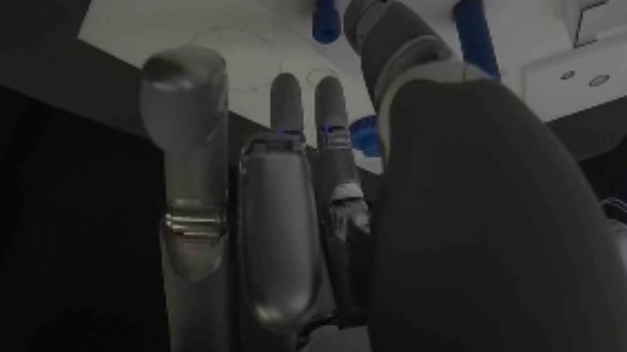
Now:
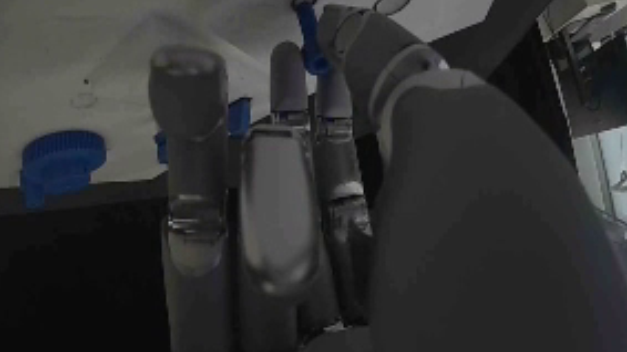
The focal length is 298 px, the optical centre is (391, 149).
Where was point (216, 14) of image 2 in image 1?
[531, 75]
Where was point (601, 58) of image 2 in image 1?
out of view
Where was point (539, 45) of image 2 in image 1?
out of view
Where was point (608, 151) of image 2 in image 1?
out of view
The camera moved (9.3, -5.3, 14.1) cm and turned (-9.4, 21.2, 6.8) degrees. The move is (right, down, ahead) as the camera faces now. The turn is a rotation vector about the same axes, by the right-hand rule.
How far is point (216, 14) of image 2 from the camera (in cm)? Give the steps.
Match in image 1: (531, 75)
Lens distortion: too large to triangulate
Estimated depth ≈ 10.7 cm
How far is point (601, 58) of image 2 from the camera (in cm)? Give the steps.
Match in image 1: out of view, so can't triangulate
Estimated depth ≈ 134.7 cm
